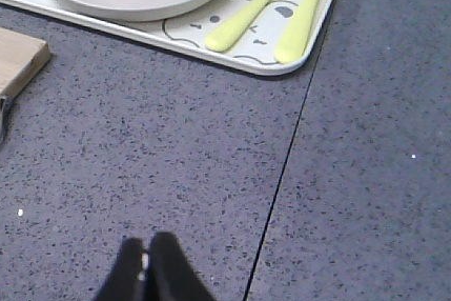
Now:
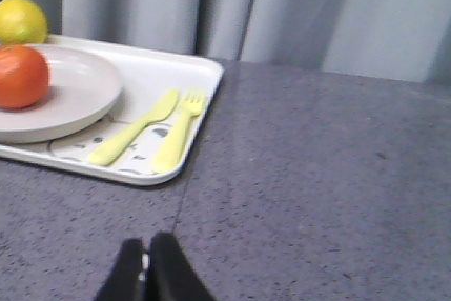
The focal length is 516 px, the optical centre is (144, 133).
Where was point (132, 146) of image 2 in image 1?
[252, 28]
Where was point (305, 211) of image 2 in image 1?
[446, 113]
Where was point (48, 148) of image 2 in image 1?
[163, 27]
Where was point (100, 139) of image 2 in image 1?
[217, 18]
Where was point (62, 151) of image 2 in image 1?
[177, 30]
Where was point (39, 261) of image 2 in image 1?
[161, 150]
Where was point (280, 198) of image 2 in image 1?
[418, 96]
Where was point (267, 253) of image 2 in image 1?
[399, 159]
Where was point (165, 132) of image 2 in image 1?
[289, 11]
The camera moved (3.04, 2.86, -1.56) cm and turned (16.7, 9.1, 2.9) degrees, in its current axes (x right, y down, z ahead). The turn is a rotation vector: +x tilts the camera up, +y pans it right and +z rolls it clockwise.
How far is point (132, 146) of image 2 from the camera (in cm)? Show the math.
In image 1: (252, 28)
Lens distortion: small
Without the rotation = (252, 28) rotated by (-16.7, -9.1, -2.9) degrees = (165, 178)
Shift in x = 165 - 132 = 33 px
Pixels from centre = 165 - 144 = 21 px
Depth = (focal length · move right - pixels from centre · move ahead) / shift = (516 · 3.04 - 21 · (-1.56)) / 33 = (1568.64 - (-32.76)) / 33 = 1601.4 / 33 = 48.5 cm
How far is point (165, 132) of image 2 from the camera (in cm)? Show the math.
In image 1: (289, 11)
Lens distortion: small
Without the rotation = (289, 11) rotated by (-16.7, -9.1, -2.9) degrees = (198, 160)
Shift in x = 198 - 165 = 33 px
Pixels from centre = 198 - 144 = 54 px
Depth = (focal length · move right - pixels from centre · move ahead) / shift = (516 · 3.04 - 54 · (-1.56)) / 33 = (1568.64 - (-84.24)) / 33 = 1652.88 / 33 = 50.1 cm
